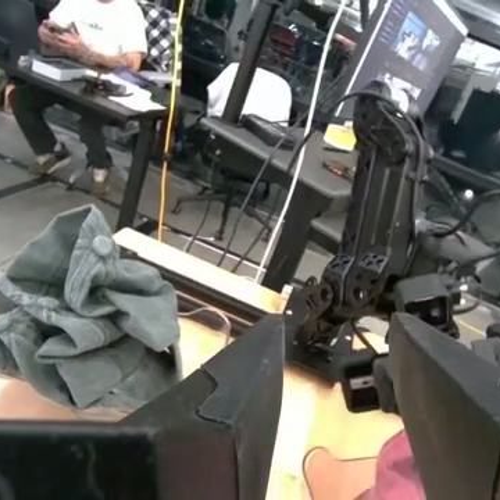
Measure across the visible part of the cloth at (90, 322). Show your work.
Real span ≈ 13.0 cm
Opposite edges: (29, 383), (148, 267)
Span in the image = √((148 - 29)² + (383 - 267)²) = 166 px
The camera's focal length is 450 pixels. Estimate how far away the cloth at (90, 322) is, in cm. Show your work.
Depth = focal length × real span / span in the image = 450 × 13.0 / 166 = 35.2 cm
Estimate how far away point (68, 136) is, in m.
3.004
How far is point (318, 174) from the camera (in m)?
1.166
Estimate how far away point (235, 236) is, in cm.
291.5
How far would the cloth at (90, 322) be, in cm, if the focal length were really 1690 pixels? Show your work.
Depth = focal length × real span / span in the image = 1690 × 13.0 / 166 = 132.3 cm
